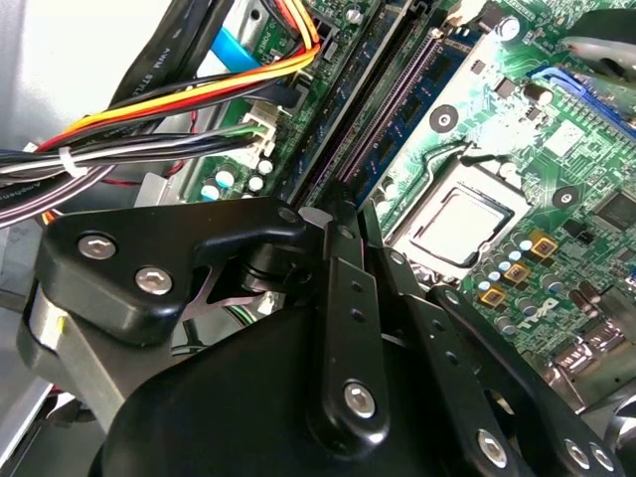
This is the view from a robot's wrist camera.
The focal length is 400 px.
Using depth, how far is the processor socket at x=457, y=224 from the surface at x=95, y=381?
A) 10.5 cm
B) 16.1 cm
B
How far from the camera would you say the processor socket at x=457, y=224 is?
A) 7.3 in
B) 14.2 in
A
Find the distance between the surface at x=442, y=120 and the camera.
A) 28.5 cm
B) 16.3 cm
B
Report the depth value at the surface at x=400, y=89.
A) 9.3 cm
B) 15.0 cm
B
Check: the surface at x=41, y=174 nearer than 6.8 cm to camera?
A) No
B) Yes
A
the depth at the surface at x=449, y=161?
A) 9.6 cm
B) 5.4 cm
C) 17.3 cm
C
